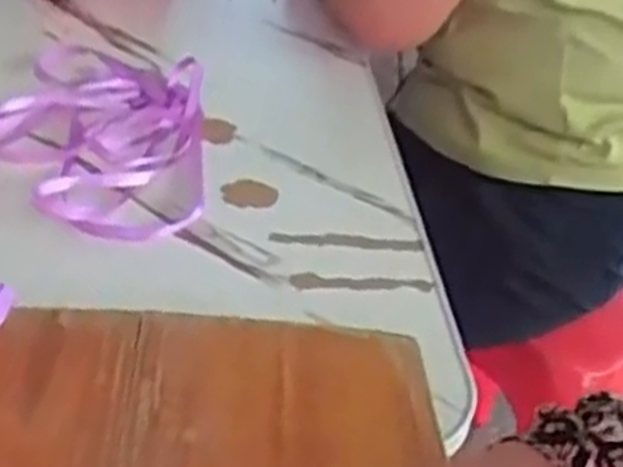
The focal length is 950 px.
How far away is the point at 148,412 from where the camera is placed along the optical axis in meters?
0.42

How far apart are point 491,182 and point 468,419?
48.3 cm

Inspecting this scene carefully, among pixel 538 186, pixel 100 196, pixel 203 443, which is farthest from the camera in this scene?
pixel 538 186

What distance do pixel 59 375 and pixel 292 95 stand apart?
632 millimetres

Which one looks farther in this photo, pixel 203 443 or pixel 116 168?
pixel 116 168

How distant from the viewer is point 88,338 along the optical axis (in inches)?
18.22

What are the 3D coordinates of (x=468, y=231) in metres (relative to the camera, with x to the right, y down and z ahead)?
(0.154, -0.002, 0.953)

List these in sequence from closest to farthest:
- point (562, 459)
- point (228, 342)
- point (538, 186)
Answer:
point (562, 459) < point (228, 342) < point (538, 186)

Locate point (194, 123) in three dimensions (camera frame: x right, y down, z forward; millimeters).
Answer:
(-94, -88, 757)

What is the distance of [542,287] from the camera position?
1.00 metres

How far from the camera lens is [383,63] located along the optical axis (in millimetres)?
1193

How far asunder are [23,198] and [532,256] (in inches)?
21.56

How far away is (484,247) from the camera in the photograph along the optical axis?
961mm

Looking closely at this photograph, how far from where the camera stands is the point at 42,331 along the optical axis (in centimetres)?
46.3

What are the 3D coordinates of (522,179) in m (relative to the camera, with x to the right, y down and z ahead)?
(0.204, -0.053, 0.946)

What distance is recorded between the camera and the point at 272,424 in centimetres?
42.4

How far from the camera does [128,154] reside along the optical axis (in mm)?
704

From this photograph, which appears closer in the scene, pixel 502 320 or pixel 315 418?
pixel 315 418

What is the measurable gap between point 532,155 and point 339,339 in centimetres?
50.8

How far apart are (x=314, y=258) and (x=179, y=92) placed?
0.838 feet

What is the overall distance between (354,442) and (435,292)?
21.1 centimetres

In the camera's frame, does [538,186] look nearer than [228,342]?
No

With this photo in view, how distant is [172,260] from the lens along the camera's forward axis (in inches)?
24.45
